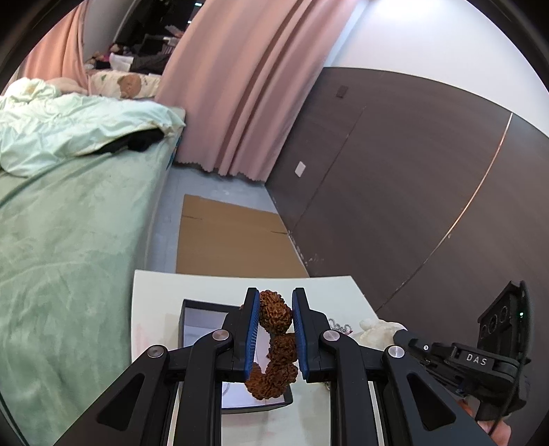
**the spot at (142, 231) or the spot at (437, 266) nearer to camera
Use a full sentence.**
When the spot at (142, 231) and the spot at (437, 266) are compared by distance to the camera, the closer is the spot at (142, 231).

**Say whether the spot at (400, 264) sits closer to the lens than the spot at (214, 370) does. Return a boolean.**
false

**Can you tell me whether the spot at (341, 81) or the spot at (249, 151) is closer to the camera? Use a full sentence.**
Of the spot at (341, 81) and the spot at (249, 151), the lower depth value goes to the spot at (341, 81).

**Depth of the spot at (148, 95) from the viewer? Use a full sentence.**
Measured from the camera, the spot at (148, 95) is 45.4 inches away.

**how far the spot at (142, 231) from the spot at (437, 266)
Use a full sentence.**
The 3D distance between the spot at (142, 231) and the spot at (437, 266) comes to 32.4 inches.

